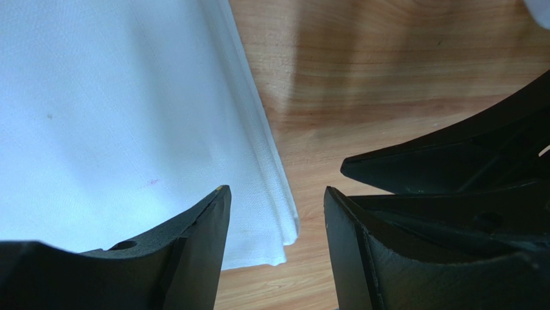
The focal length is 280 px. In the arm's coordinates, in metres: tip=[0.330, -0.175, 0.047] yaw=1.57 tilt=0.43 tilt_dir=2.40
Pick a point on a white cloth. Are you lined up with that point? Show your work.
White cloth: pixel (134, 127)
Spot straight below the gripper: (259, 152)
Offset right in the picture: about -0.069 m
Offset up in the picture: about 0.028 m
Picture right, in the arm's axes = (cos(yaw), sin(yaw)) = (cos(1.57), sin(1.57)) = (0.001, 1.000)
Picture up, in the arm's axes = (-sin(yaw), cos(yaw)) = (-1.000, 0.001)
Move = offset right * picture right + offset up * picture up = -0.069 * (0.001, 1.000) + 0.028 * (-1.000, 0.001) = (-0.028, -0.069) m
Target = tip + move = (0.330, -0.175) + (-0.028, -0.069) = (0.302, -0.244) m
Distance to move = sqrt((-0.028)^2 + (-0.069)^2) = 0.074 m
Lined up (within 0.02 m)? 0.074 >= 0.02, so no
